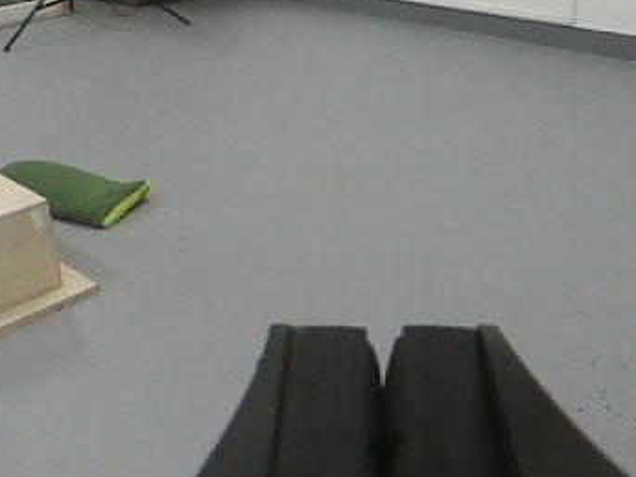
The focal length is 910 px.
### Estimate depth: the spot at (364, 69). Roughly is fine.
11 feet

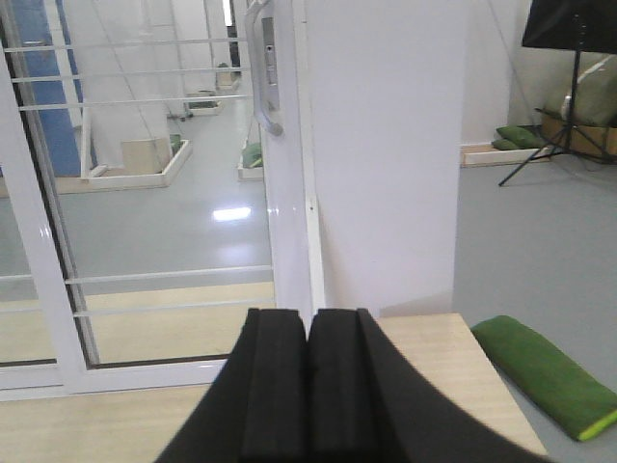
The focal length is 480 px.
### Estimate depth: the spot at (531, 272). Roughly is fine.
7 feet

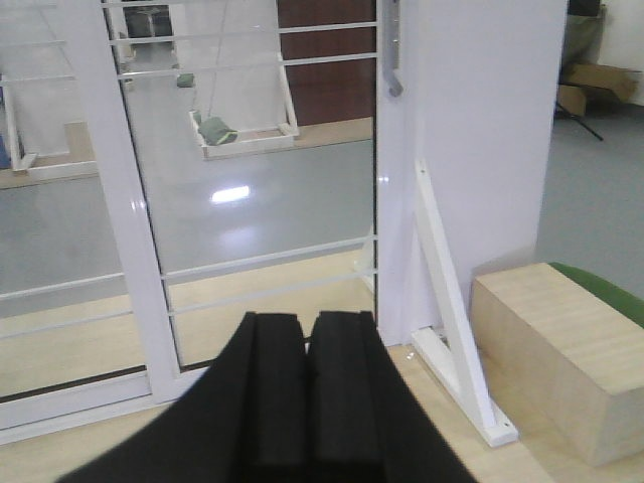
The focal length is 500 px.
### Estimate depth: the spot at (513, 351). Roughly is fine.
4 feet

